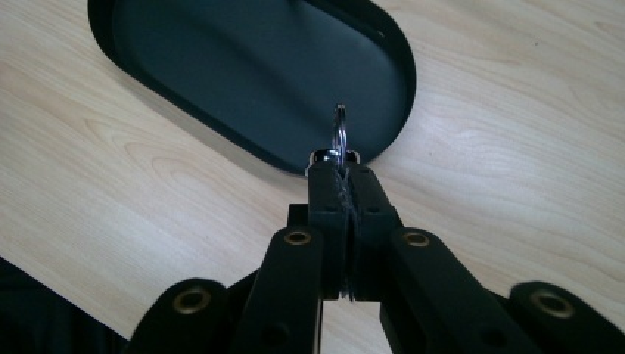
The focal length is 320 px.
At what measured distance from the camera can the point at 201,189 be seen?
276 millimetres

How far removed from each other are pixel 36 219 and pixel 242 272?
0.634 feet

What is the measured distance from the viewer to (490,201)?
0.258 meters

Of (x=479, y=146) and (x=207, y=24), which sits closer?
(x=479, y=146)

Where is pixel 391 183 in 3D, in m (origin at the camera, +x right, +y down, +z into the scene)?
(0.066, 0.006, 0.265)

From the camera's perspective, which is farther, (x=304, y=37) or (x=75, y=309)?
(x=75, y=309)

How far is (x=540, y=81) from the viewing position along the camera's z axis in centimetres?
26.7

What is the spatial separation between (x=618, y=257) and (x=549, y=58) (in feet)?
0.551

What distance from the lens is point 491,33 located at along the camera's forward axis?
275mm

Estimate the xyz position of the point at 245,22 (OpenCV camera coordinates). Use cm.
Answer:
(-6.0, -13.9, 28.9)

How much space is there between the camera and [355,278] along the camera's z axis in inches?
3.22

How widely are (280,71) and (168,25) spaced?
0.117 m

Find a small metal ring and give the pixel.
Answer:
[339,133]

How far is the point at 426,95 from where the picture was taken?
10.71 inches

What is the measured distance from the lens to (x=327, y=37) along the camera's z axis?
0.921 ft

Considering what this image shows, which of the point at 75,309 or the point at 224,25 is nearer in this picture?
the point at 224,25

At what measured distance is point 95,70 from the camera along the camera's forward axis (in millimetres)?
297
